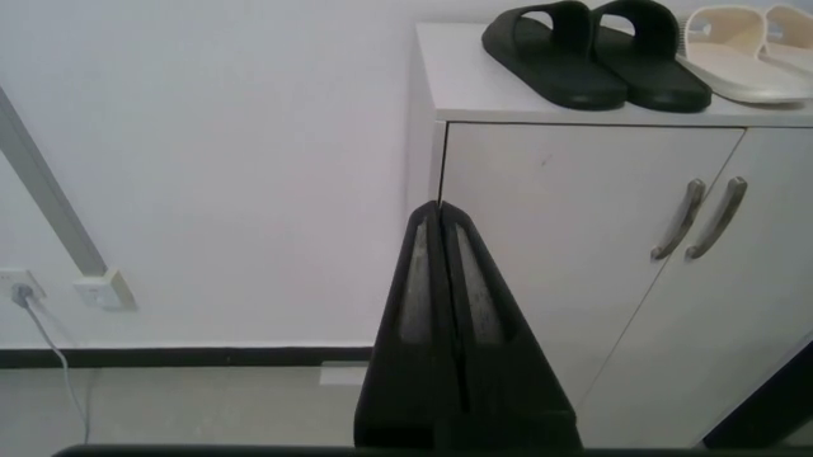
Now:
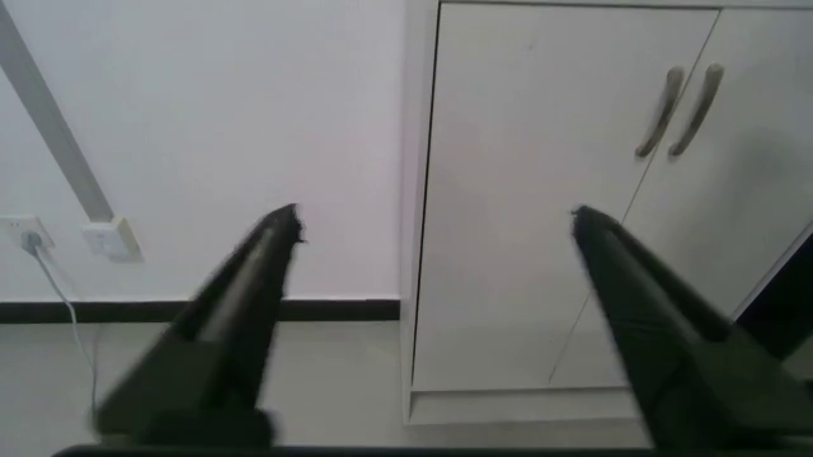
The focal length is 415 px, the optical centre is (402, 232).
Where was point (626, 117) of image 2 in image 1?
[643, 224]
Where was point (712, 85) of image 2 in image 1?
[734, 197]
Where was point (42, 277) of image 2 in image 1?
[32, 326]
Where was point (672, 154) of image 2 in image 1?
[691, 256]
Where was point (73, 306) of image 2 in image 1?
[62, 353]
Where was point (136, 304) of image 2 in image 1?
[130, 350]
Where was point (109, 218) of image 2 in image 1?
[102, 273]
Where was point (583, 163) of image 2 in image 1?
[596, 265]
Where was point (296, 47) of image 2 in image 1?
[296, 112]
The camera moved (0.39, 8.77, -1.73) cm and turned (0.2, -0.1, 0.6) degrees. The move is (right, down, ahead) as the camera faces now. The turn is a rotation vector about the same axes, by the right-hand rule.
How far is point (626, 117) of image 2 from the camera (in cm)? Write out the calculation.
Same point in image 1: (643, 224)
Lens distortion: small
Corrected for the turn = (643, 224) rotated by (-0.2, 0.1, -0.6) degrees = (644, 223)
Shift in y = 223 - 117 = 106 px
Pixels from centre = 223 - 232 = -9 px
Depth = (focal length · move down - pixels from centre · move ahead) / shift = (415 · 8.77 - (-9) · (-1.73)) / 106 = (3639.55 - 15.57) / 106 = 3623.98 / 106 = 34.2 cm
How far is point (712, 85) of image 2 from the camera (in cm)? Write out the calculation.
Same point in image 1: (734, 197)
Lens distortion: small
Corrected for the turn = (734, 197) rotated by (-0.2, 0.1, -0.6) degrees = (735, 195)
Shift in y = 195 - 85 = 110 px
Pixels from centre = 195 - 232 = -37 px
Depth = (focal length · move down - pixels from centre · move ahead) / shift = (415 · 8.77 - (-37) · (-1.73)) / 110 = (3639.55 - 64.01) / 110 = 3575.54 / 110 = 32.5 cm
